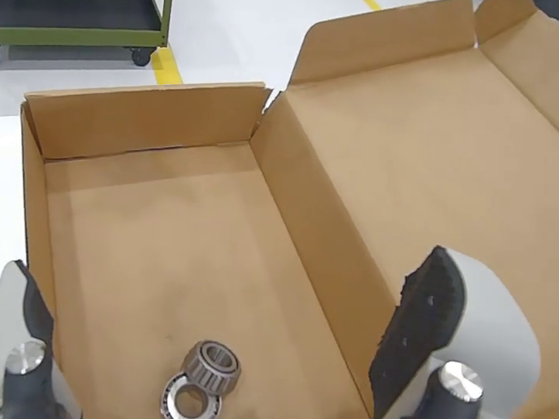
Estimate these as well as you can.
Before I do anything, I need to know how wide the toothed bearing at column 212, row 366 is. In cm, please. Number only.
3.6

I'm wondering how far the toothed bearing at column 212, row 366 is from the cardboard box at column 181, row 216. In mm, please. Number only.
138

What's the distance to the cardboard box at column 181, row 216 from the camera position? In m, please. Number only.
0.322

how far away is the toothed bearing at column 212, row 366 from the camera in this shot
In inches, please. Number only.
9.2

